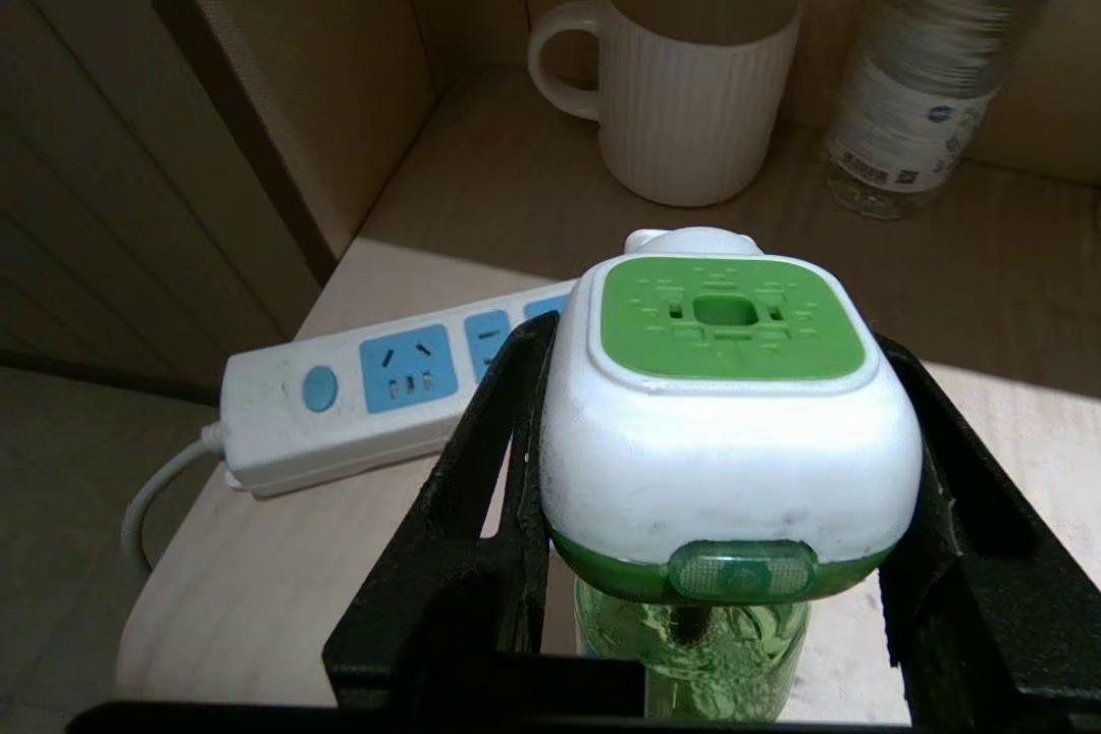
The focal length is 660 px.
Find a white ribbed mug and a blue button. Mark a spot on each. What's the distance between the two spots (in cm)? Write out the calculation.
White ribbed mug: at (680, 105), depth ≈ 31.0 cm
Blue button: at (318, 383), depth ≈ 26.6 cm
Gap in the image plane ≈ 19.6 cm
Depth gap = 31.0 - 26.6 = 4.4 cm
Straight-line distance = sqrt(gap in the image plane^2 + depth gap^2) = sqrt(19.6^2 + 4.4^2) = 20.1 cm
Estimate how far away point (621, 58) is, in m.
0.31
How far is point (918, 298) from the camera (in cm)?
34.4
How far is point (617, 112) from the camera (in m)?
0.33
